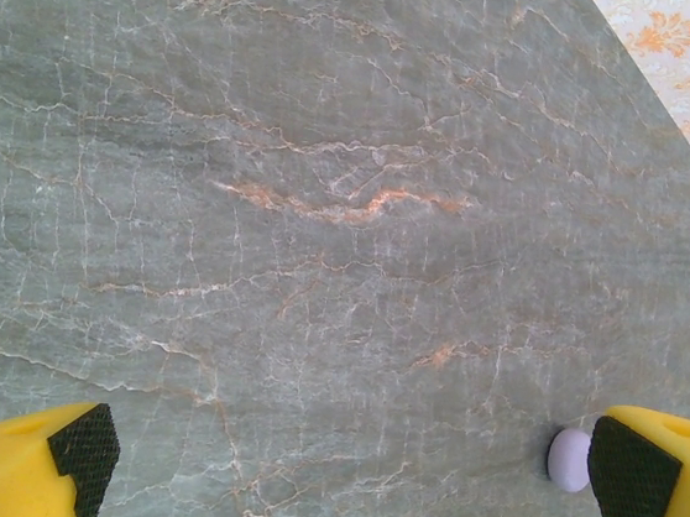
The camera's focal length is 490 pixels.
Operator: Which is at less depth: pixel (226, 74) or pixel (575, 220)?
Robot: pixel (226, 74)
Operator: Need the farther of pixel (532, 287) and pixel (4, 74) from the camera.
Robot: pixel (532, 287)
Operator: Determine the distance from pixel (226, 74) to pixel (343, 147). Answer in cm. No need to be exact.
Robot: roughly 7 cm
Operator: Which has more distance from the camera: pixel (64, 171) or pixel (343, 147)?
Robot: pixel (343, 147)
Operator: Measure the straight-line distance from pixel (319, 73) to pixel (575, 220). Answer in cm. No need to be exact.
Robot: roughly 27 cm
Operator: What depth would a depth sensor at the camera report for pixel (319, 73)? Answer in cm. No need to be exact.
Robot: roughly 26 cm
